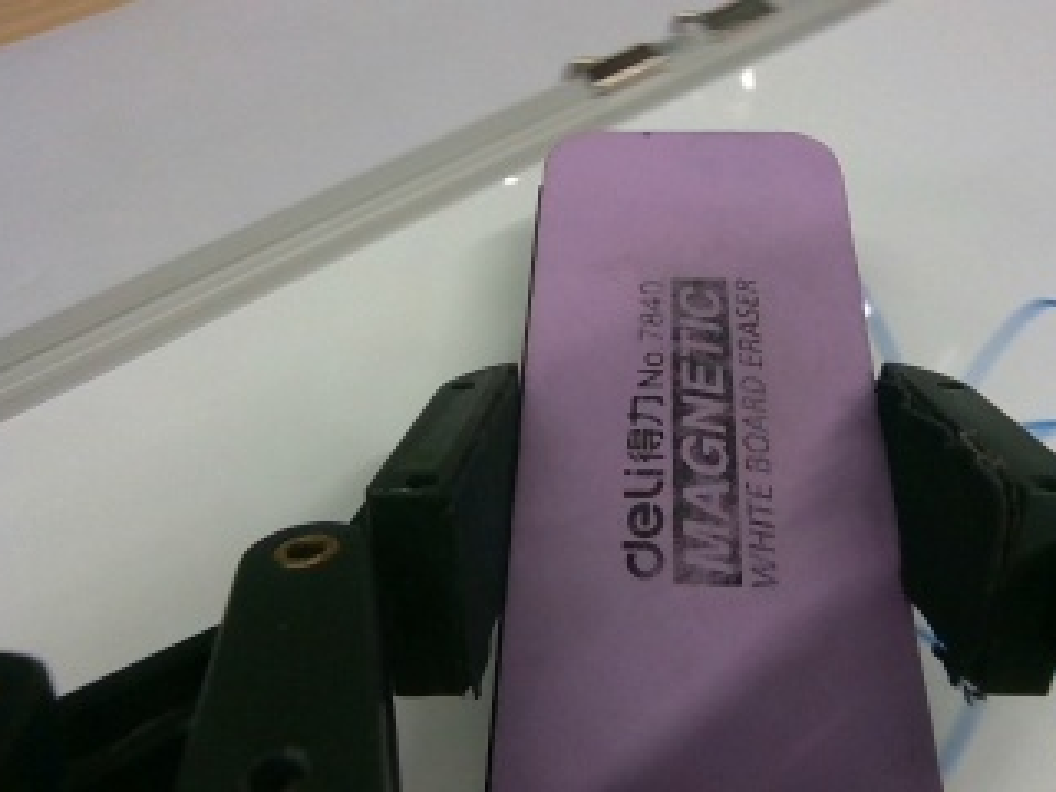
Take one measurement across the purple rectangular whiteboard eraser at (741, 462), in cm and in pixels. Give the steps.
Actual size ≈ 4.5 cm
Opposite edges: (519, 462), (886, 462)
Size in the image = 886 − 519 = 367 px
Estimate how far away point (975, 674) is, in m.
0.072
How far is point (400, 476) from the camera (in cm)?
7.0
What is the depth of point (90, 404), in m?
0.134
